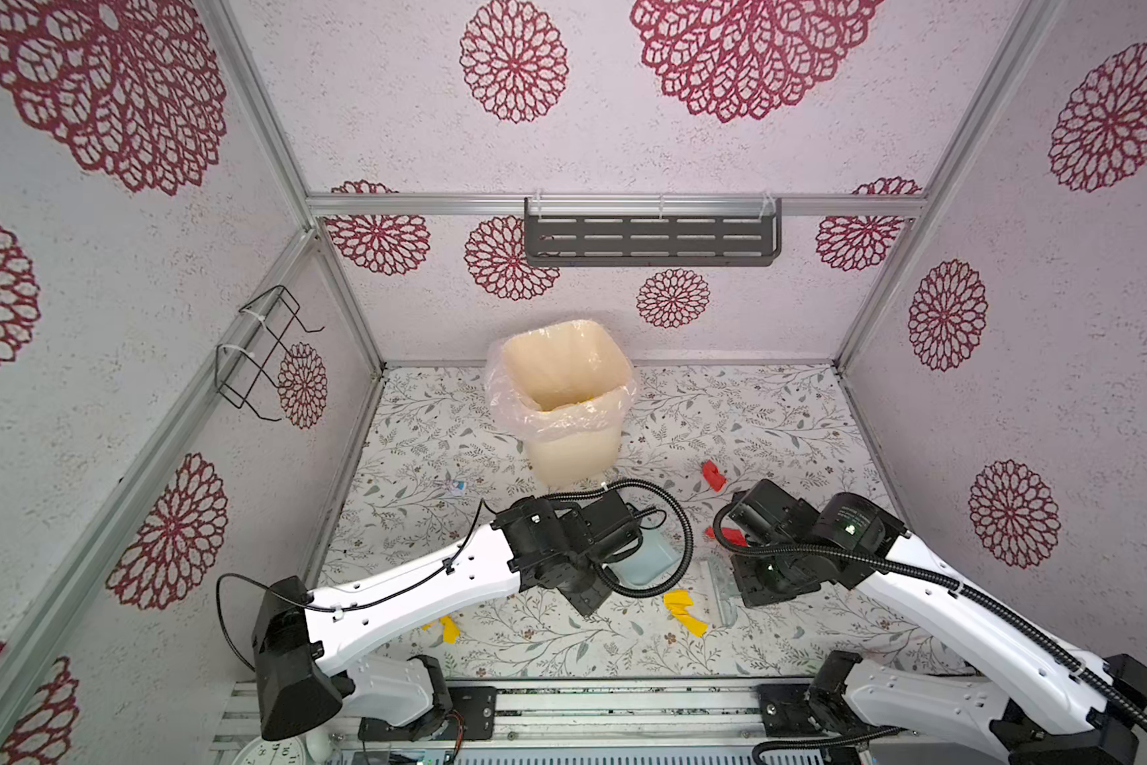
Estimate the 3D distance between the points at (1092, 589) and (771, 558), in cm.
47.5
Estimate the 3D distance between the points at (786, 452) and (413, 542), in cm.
78.9
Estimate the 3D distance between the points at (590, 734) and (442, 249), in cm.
93.2
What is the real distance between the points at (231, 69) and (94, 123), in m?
0.274
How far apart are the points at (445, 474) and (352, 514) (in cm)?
18.9
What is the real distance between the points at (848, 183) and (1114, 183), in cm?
37.6
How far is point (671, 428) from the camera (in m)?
1.115
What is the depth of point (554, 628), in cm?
84.1
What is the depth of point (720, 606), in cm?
86.4
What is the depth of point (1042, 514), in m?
0.749
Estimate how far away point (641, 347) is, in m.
1.260
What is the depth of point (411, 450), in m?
1.077
